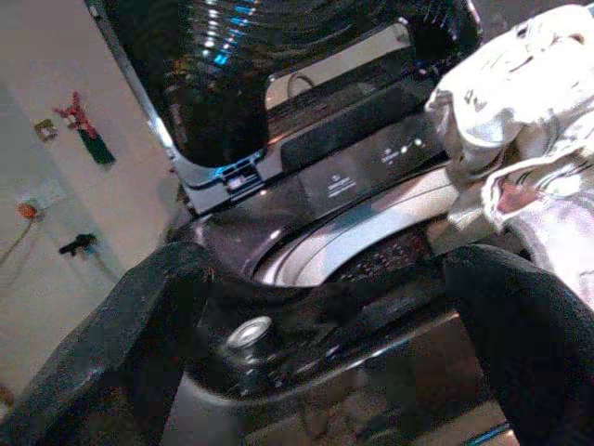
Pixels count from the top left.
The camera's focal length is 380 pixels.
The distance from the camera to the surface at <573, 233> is 139 mm.
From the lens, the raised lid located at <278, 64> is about 469 mm away.
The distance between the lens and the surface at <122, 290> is 72 mm.
